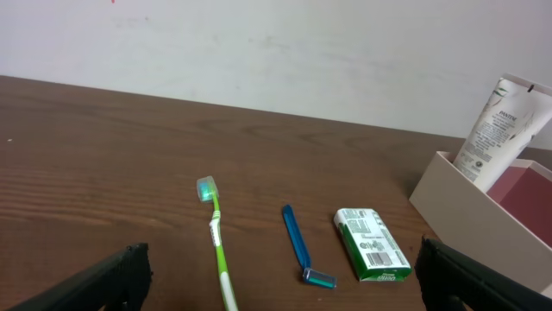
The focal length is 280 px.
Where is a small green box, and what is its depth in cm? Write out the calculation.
Position in the image: (371, 246)
Edges: (357, 208), (387, 281)
Size in pixels = sqrt((387 - 357)^2 + (281 - 208)^2) = 79 px
Physical size: about 8.6 cm
Depth = focal length * physical size / size in pixels = 280 * 8.6 / 79 = 30.5 cm
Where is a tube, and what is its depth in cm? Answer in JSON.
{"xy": [503, 128], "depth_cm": 31.5}
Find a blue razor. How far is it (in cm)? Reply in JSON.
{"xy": [297, 240], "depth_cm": 31.5}
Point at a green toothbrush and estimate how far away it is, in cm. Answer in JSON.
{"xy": [216, 233], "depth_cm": 29.7}
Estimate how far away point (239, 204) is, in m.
0.356
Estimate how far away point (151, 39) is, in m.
0.511
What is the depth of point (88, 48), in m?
0.507
